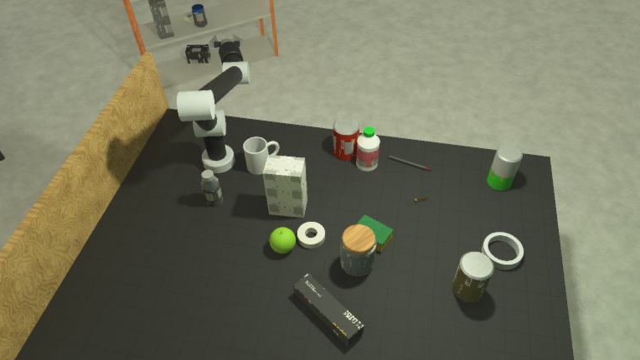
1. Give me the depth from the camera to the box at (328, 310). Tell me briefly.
1.14 m.
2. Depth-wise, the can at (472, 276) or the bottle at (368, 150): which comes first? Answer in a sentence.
The can is the nearer one.
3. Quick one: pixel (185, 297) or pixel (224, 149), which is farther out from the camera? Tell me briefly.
Pixel (224, 149), by depth.
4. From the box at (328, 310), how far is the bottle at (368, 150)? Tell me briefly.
About 0.47 m apart.
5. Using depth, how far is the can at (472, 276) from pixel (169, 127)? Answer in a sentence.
My estimate is 1.02 m.
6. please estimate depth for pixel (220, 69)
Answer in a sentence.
The camera is 2.78 m from pixel (220, 69).
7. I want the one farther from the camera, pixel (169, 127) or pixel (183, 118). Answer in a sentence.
It's pixel (169, 127).
